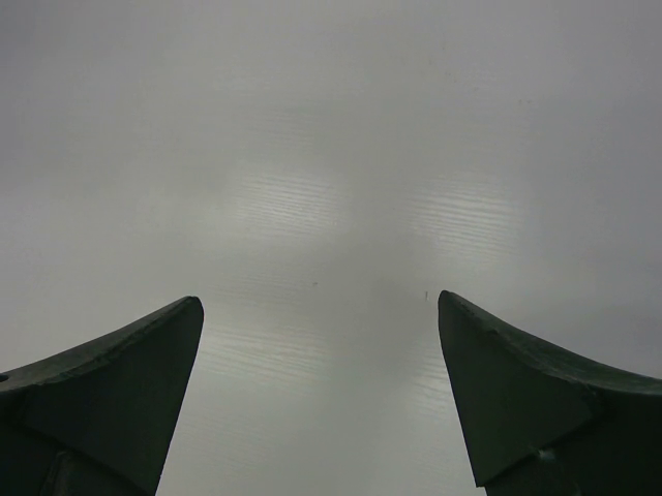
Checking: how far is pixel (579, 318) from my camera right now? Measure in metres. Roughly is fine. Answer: Roughly 0.30 metres from the viewpoint.
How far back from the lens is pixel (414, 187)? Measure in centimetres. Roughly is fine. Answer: Somewhere near 32 centimetres.
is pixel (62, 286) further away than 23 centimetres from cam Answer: yes
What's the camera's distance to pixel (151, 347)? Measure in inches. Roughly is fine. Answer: Maybe 4 inches.
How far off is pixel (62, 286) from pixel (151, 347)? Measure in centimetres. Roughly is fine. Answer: approx 36 centimetres
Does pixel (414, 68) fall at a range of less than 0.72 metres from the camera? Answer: yes
